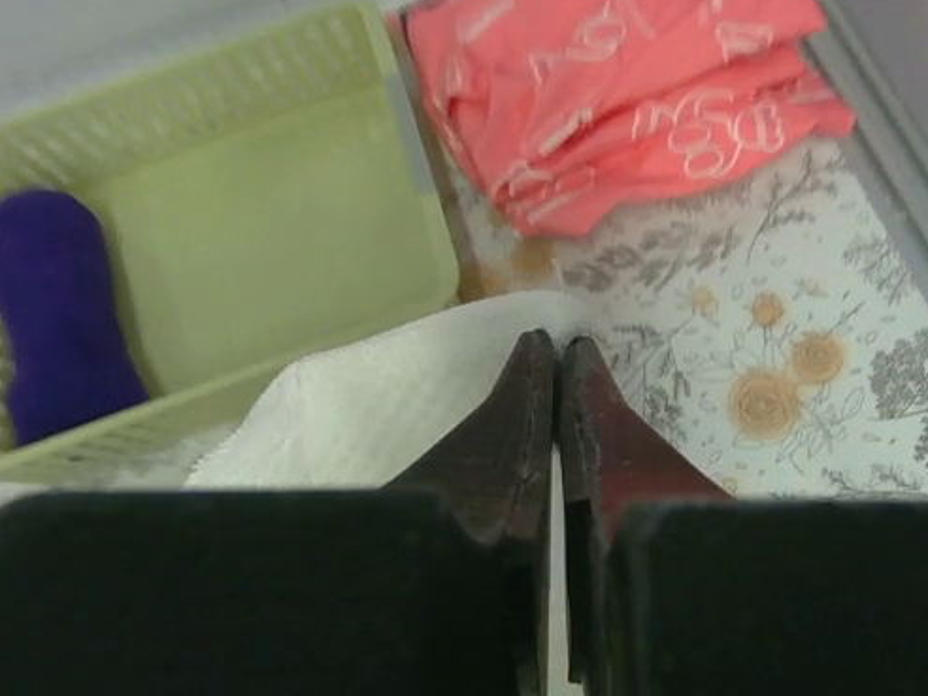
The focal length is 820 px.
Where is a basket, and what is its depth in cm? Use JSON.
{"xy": [242, 159], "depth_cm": 54.4}
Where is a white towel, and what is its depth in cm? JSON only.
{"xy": [370, 398], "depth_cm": 17.3}
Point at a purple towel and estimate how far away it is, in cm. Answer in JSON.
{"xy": [36, 232], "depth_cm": 47.0}
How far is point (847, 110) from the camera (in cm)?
48.0
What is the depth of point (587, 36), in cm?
45.9
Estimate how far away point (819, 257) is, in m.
0.484
